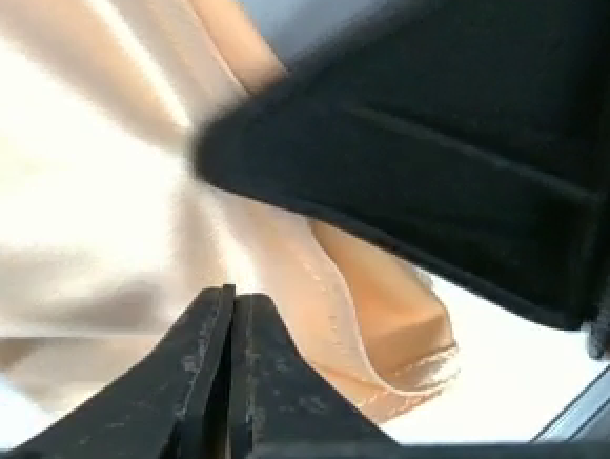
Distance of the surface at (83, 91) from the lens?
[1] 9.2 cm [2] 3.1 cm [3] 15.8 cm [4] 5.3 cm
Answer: [3]
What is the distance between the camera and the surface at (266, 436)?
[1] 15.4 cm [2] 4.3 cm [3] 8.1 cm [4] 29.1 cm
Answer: [3]
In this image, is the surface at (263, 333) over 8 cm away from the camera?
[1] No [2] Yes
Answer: [2]
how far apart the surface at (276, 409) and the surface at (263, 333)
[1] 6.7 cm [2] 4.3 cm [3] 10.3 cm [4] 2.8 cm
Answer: [4]
